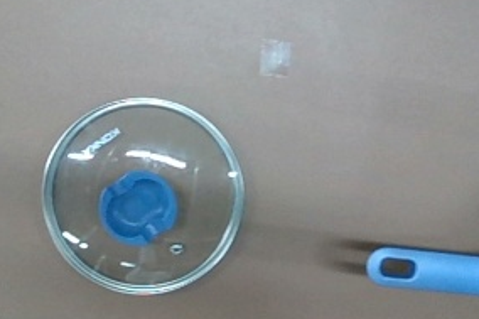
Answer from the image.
x, y, z in cm of the lid relative to the camera (x right, y down, z forward)? -> -6.9, 3.6, 51.7
